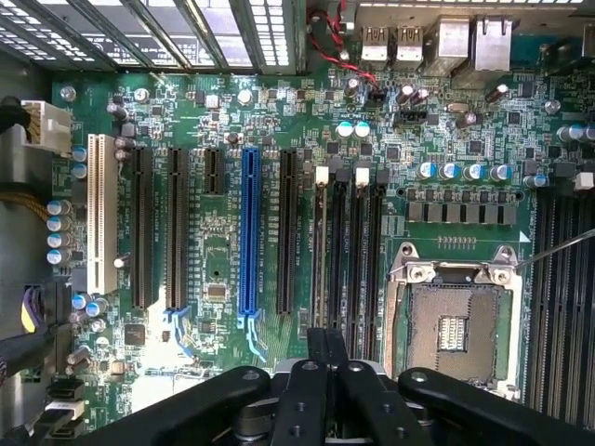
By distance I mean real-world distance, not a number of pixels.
Distance from the spot at pixel 408,122 to the spot at pixel 406,213?
Answer: ~0.049 m
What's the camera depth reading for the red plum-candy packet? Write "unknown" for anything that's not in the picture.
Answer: unknown
